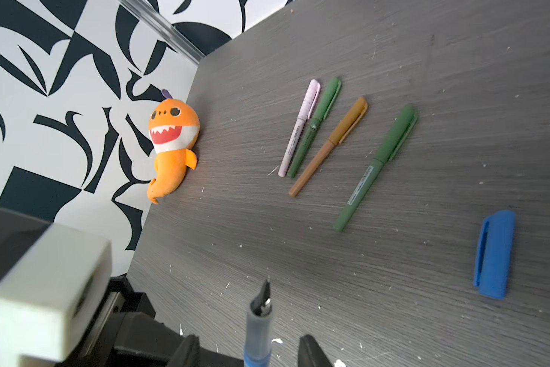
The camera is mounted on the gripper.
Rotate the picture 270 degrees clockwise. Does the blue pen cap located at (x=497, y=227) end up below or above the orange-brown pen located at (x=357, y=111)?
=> Above.
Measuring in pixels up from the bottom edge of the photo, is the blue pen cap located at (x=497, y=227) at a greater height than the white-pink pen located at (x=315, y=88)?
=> No.
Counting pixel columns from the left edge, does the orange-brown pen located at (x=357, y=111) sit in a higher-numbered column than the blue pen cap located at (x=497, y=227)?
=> No.
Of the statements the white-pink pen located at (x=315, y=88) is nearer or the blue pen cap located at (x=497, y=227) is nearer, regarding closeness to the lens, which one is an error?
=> The white-pink pen is nearer.
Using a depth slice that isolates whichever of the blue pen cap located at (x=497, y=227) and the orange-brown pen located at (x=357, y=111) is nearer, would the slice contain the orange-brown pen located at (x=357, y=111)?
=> No.
